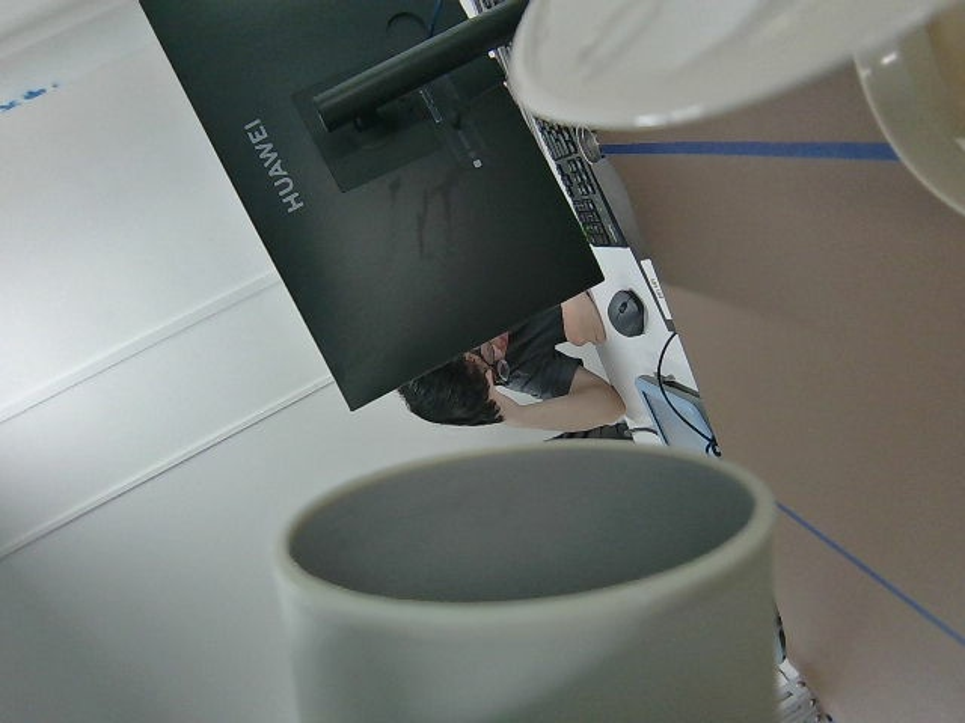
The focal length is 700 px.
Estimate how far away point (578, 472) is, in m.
0.153
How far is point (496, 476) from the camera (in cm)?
15.5
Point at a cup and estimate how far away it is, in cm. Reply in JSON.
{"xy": [558, 580], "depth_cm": 15.3}
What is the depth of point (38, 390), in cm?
238.9
